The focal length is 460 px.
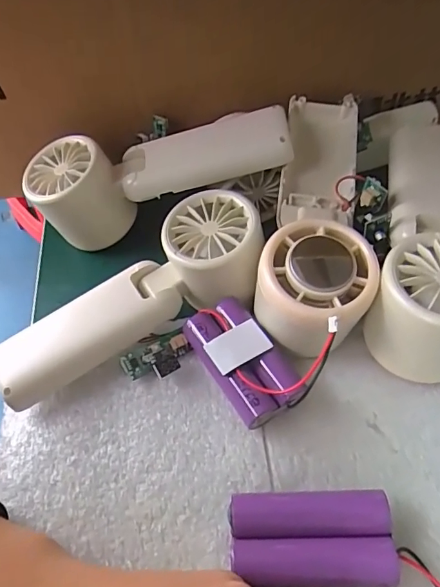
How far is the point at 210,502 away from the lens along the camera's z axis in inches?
8.41

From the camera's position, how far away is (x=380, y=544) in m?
0.187

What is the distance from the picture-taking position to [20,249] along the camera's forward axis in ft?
4.818

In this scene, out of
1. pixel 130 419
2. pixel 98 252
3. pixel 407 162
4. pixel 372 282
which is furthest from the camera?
pixel 98 252

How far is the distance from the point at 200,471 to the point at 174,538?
0.031m

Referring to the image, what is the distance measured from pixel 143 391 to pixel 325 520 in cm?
10.9

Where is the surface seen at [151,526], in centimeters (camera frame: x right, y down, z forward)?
(-3.2, 10.7, 21.0)

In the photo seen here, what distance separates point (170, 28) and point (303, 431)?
0.223 metres

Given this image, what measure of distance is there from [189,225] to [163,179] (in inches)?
1.59

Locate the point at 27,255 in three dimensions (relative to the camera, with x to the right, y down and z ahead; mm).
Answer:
(-617, -121, 1482)

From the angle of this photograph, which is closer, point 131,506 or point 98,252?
point 131,506

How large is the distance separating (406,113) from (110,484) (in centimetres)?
29.8

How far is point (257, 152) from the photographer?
0.265 m

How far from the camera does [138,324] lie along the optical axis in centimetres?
25.0

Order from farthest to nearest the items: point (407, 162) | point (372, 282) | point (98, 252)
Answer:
1. point (98, 252)
2. point (407, 162)
3. point (372, 282)

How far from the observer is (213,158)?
268 mm

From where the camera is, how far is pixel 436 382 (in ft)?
0.765

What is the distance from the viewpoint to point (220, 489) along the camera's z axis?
0.216 meters

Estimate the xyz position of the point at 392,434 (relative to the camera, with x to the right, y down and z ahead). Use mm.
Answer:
(84, 69, 226)

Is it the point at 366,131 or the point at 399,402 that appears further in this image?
the point at 366,131

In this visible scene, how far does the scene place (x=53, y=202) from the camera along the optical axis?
0.275 m

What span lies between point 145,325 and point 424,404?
5.86 inches
